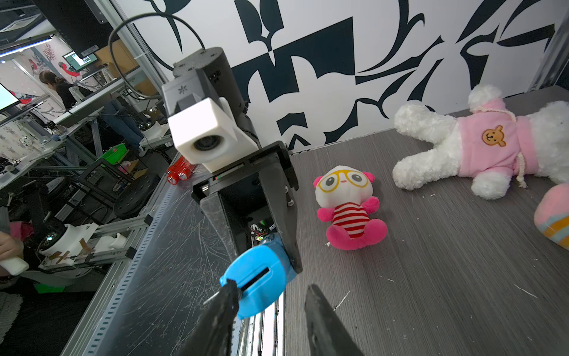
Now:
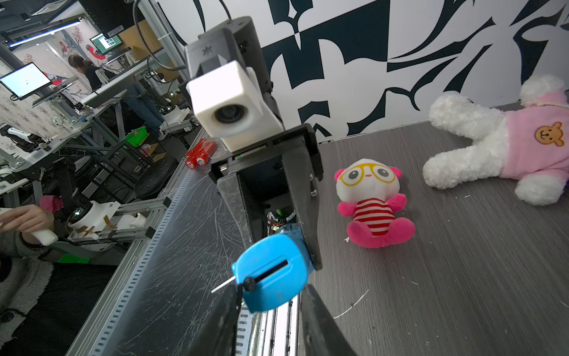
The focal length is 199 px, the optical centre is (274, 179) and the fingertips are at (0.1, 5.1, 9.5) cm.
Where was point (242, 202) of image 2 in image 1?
[225, 219]
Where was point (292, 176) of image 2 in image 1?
[269, 191]
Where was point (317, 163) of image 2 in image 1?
[292, 175]
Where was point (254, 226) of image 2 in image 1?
[238, 240]
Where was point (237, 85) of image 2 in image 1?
[212, 120]
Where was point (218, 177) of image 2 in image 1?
[200, 197]
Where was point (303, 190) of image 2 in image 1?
[280, 202]
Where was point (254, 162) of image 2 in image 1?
[233, 180]
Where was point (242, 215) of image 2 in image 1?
[226, 231]
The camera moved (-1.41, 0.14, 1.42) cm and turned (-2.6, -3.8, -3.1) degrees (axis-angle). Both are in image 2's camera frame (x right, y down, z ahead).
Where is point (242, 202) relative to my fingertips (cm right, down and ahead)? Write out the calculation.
In image 1: (225, 219)
Lens distortion: small
Without the rotation = (225, 219) rotated by (2.6, 3.8, 3.1) degrees = (237, 207)
Parallax in x = 237 − 242 = -5 px, too small to triangulate
Estimated depth ≈ 15.8 cm
Right of the camera = (x − centre x) × depth ÷ focal length = (242 − 274) × 15.8 ÷ 199 = -2.5 cm
Down from the camera = (y − centre y) × depth ÷ focal length = (202 − 179) × 15.8 ÷ 199 = 1.8 cm
From the fingertips = (right, down, depth) − fingertips = (-2.5, 1.8, 15.8) − (0.1, 5.1, 9.5) = (-2.6, -3.3, 6.3) cm
Would the fingertips close on that exact spot? no
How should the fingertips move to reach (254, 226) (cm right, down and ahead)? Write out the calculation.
In image 1: (238, 240)
Lens distortion: small
Without the rotation = (238, 240) rotated by (2.6, 3.8, 3.1) degrees = (249, 228)
Parallax in x = 249 − 254 = -5 px, too small to triangulate
Estimated depth ≈ 16.8 cm
Right of the camera ≈ -1.6 cm
Down from the camera ≈ 3.7 cm
From the fingertips = (right, down, depth) − fingertips = (-1.6, 3.7, 16.8) − (0.1, 5.1, 9.5) = (-1.7, -1.4, 7.3) cm
Would the fingertips close on that exact spot? no
